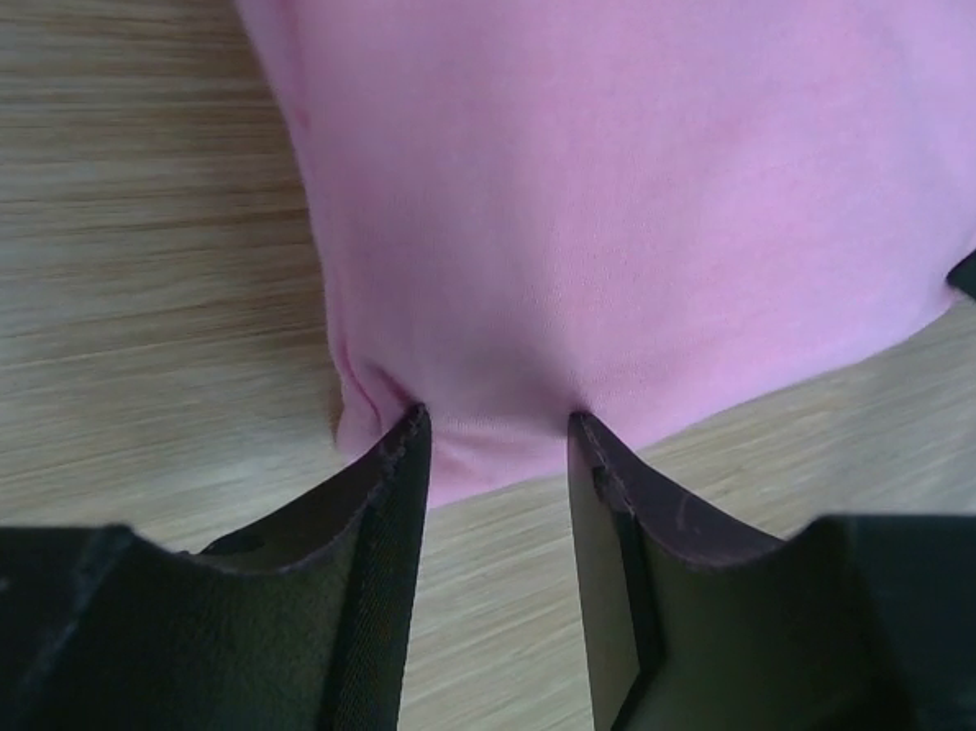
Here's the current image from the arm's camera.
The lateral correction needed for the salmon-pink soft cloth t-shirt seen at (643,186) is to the right.
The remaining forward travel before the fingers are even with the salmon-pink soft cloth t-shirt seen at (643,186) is 3.7 cm.
